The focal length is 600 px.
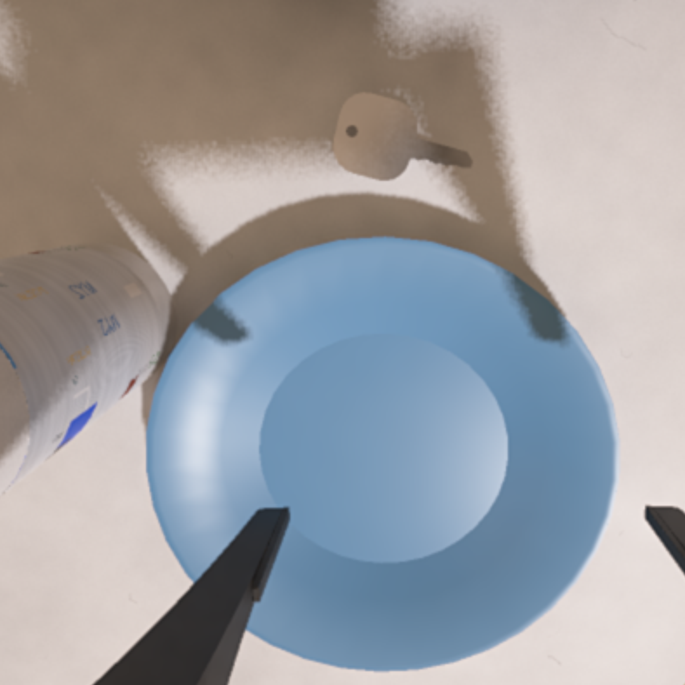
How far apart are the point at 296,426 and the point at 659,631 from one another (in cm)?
18.2

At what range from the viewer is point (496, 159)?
0.210 metres

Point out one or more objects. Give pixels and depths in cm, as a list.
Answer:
- bottle (19, 369): 14.6 cm
- plate (388, 451): 23.9 cm
- key (385, 139): 20.9 cm

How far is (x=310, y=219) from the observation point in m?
0.222

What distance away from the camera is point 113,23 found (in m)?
0.211

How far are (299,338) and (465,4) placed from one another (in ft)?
0.424

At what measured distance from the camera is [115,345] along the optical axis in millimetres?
188

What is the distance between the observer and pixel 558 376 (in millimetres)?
212

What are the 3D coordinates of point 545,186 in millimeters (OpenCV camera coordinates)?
(73, -56, 210)

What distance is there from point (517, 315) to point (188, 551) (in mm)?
154

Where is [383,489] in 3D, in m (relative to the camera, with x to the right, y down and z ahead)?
(0.017, 0.059, 0.244)

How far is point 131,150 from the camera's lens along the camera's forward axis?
222 millimetres

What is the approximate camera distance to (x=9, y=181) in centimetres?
22.9

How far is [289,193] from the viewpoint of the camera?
220mm
